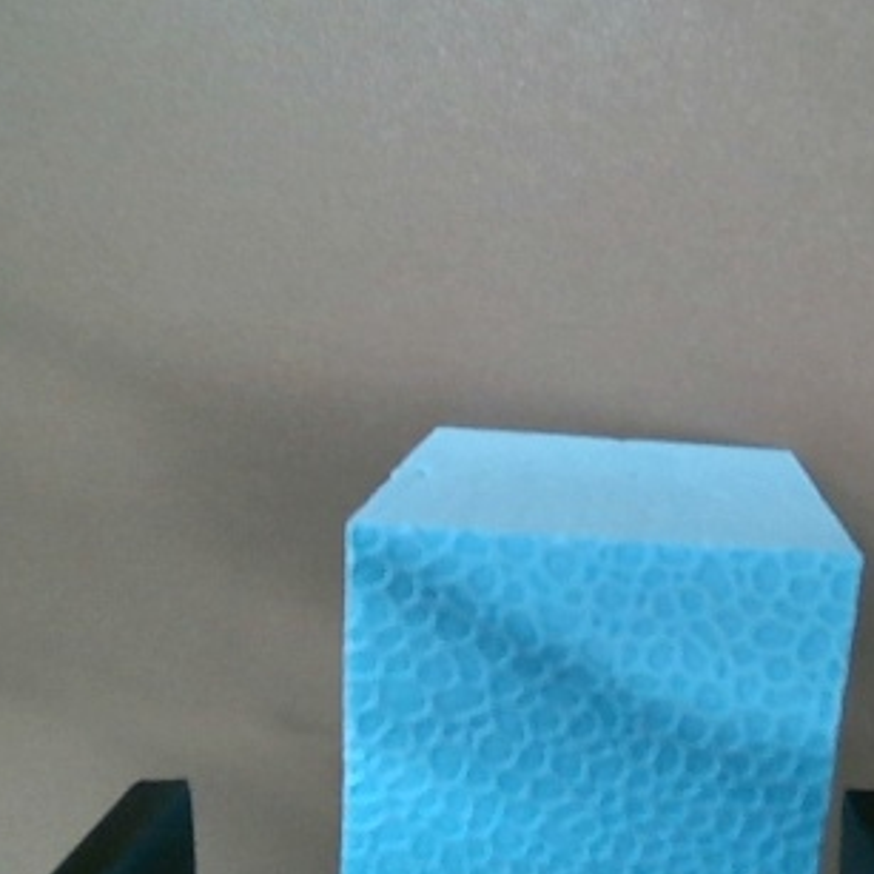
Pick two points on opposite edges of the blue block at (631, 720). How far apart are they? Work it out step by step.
True size ≈ 5.8 cm
Edge pixels: (345, 697), (836, 737)
Size in the image = √((836 − 345)² + (737 − 697)²) = 493 px
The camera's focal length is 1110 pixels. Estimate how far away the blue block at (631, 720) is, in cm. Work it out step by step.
Depth = focal length × true size ÷ size in the image = 1110 × 5.8 ÷ 493 = 13.1 cm
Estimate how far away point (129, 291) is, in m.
0.18
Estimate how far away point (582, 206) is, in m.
0.18
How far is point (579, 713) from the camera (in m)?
0.13
